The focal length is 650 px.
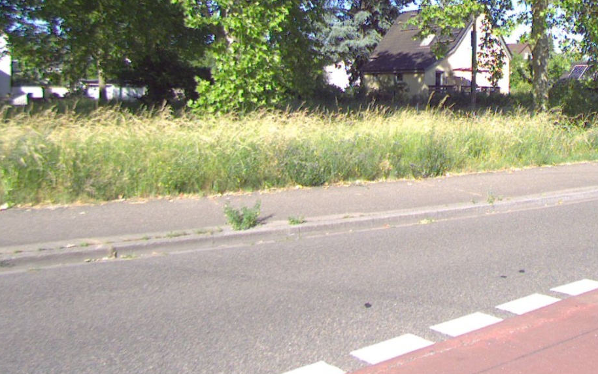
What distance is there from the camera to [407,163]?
11.2 metres

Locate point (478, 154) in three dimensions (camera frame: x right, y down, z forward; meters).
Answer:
(3.49, -0.57, 12.31)

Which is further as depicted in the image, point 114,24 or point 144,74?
point 144,74

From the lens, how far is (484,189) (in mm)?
9804

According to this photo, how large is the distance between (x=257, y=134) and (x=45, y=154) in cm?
299

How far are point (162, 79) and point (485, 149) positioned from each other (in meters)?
32.9

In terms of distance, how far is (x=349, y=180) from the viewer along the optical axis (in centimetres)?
1061

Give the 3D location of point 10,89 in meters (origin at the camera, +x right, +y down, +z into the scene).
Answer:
(-28.16, -9.58, 69.96)

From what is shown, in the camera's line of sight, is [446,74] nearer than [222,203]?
No

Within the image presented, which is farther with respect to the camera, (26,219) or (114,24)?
(114,24)

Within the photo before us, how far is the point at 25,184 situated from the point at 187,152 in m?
2.00

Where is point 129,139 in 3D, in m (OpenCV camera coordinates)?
(-2.74, -0.78, 11.36)

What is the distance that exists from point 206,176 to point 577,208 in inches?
210

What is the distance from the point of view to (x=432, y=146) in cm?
1130

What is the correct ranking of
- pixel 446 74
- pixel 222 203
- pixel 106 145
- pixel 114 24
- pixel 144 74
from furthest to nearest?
pixel 446 74, pixel 144 74, pixel 114 24, pixel 106 145, pixel 222 203

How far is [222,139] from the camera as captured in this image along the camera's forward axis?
35.7 ft

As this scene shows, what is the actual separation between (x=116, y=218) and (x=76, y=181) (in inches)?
63.9

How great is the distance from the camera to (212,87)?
1574 centimetres

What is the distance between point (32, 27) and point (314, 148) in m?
44.6

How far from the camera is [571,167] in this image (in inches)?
478

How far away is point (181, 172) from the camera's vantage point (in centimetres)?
977

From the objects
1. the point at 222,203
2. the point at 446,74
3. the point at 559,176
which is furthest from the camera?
the point at 446,74

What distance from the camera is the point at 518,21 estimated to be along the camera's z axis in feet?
48.3
